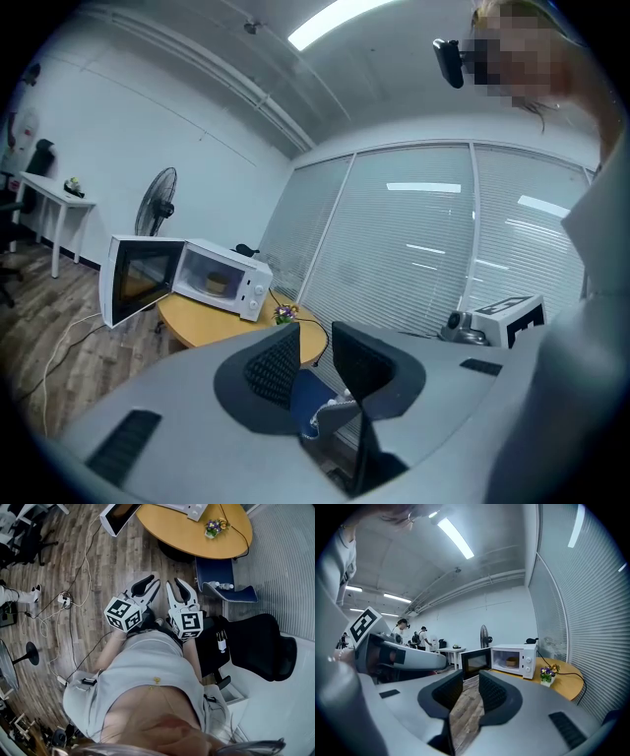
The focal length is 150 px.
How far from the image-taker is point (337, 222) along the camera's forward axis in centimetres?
128.5

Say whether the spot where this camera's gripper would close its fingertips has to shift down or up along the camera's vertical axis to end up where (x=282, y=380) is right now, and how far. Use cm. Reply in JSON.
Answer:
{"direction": "down", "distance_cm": 3.0}

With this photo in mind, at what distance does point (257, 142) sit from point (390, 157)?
1939mm

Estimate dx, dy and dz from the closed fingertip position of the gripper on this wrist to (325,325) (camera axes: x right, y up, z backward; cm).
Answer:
(6.3, -49.6, -91.0)

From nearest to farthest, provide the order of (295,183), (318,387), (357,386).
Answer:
(357,386) < (318,387) < (295,183)

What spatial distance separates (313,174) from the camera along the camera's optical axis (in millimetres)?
1825

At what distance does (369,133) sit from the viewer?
1426 millimetres

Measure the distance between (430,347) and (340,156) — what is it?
75.78 inches

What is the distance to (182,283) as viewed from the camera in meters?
0.55

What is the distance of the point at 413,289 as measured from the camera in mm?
751

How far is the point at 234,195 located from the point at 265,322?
72.09 inches

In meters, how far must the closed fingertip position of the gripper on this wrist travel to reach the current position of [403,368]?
0.07

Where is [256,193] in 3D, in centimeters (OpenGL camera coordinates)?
(-87.2, 84.3, -202.5)

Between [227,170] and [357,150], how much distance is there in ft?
5.56

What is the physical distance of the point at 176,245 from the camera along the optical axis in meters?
0.45

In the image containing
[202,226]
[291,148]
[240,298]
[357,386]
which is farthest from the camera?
[291,148]

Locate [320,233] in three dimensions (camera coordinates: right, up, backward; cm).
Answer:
(4.4, 15.7, -137.4)

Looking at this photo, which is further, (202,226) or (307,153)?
(307,153)

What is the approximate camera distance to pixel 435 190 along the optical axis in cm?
82.1

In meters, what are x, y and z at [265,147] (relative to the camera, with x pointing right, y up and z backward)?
(-0.786, 1.650, -2.024)

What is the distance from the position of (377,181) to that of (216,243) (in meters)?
2.00

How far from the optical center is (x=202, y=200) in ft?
5.15

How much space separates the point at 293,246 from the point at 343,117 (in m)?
2.23

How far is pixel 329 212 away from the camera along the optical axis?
1384 mm

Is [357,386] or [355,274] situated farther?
[355,274]

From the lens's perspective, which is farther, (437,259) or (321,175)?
(321,175)

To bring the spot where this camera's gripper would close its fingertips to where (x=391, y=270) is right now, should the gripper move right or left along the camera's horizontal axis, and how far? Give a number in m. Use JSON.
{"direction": "right", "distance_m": 0.474}
